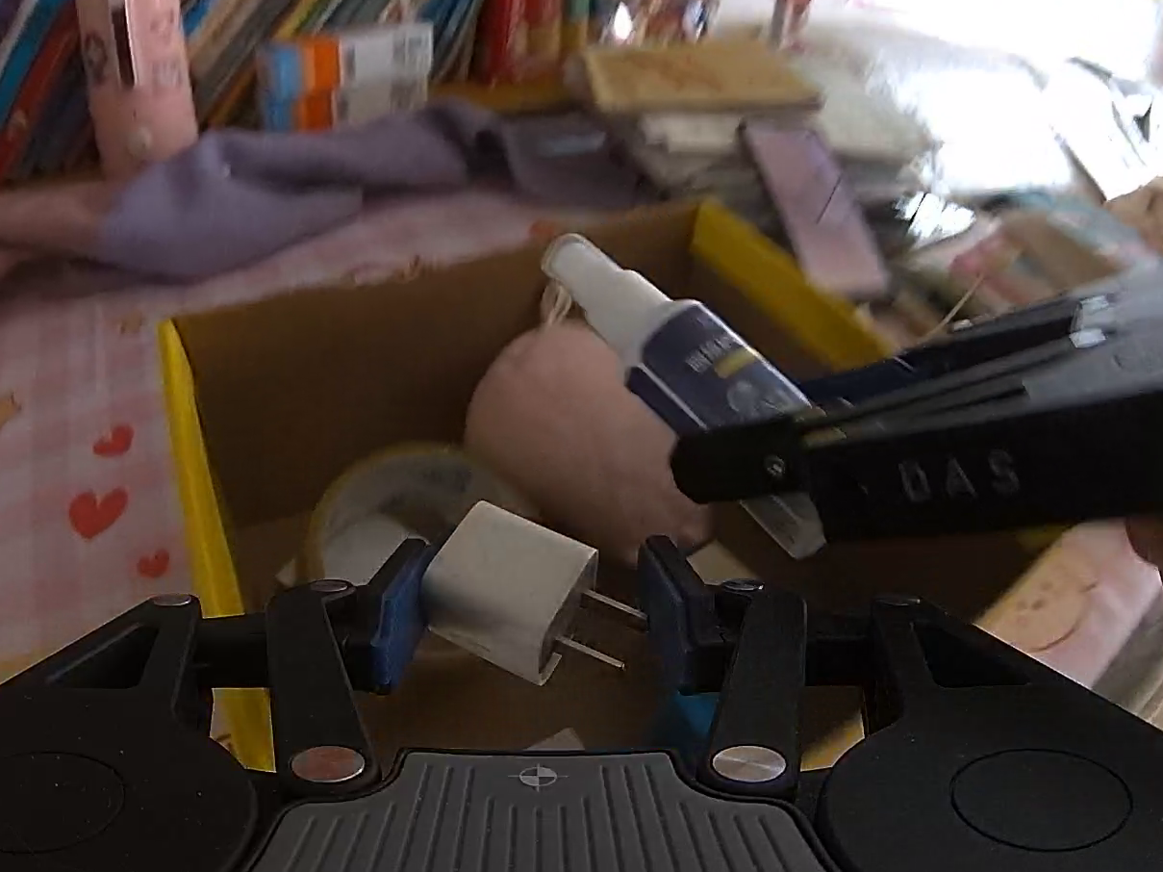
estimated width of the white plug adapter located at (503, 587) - 29 millimeters.
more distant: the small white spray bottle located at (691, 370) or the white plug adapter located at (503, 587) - The small white spray bottle.
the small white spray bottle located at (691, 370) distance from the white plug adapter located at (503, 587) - 85 millimeters.
